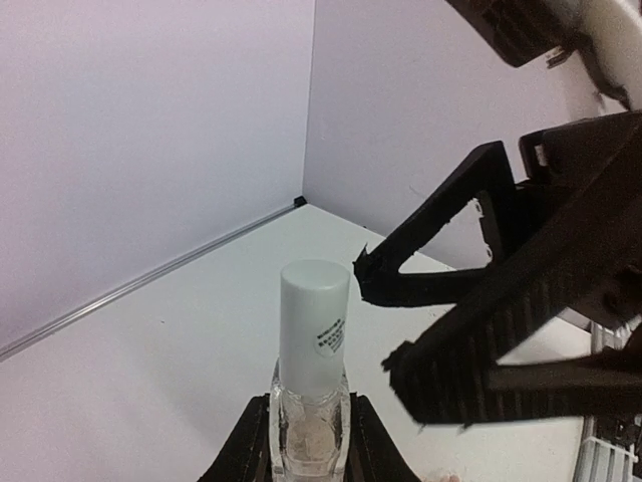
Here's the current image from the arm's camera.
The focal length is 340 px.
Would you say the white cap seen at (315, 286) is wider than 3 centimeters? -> No
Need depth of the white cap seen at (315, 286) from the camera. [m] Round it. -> 0.07 meters
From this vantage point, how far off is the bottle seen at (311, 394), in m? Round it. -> 0.07 meters
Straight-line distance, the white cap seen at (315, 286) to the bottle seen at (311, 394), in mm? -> 27 millimeters
